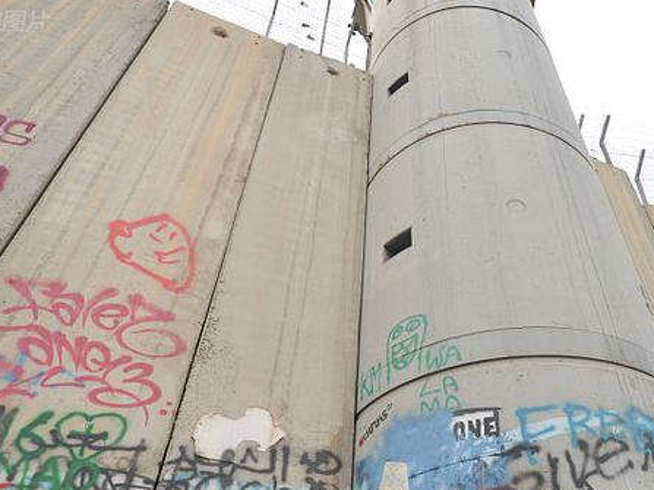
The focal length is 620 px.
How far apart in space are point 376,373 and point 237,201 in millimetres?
3980

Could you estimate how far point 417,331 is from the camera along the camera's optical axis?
7259 mm

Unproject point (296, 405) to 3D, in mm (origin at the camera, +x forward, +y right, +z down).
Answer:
(7680, -349, 2013)

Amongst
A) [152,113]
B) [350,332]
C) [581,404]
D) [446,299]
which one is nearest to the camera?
[581,404]

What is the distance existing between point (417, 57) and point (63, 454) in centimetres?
897

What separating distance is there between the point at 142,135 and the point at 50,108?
50.6 inches

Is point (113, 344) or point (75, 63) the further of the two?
point (75, 63)

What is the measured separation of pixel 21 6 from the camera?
12.1m

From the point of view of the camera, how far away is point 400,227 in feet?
29.3

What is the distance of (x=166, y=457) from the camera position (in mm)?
6980

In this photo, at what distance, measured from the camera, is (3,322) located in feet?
25.0

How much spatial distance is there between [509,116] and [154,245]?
564 cm

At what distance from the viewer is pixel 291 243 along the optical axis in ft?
32.0

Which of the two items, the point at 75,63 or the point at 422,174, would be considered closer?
the point at 422,174

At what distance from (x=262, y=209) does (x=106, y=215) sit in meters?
2.21

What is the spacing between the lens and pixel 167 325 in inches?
322

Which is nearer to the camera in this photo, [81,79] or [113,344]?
[113,344]

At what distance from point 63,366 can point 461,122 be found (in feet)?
21.3

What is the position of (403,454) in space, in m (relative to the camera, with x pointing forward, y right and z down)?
(6.33, 0.82, 2.22)

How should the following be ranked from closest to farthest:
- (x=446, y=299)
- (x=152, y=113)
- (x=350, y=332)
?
(x=446, y=299), (x=350, y=332), (x=152, y=113)

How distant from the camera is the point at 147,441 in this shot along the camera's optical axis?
23.1 feet

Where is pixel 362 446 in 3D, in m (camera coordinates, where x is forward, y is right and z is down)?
(7.04, 0.43, 2.36)

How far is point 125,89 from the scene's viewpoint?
11.3m
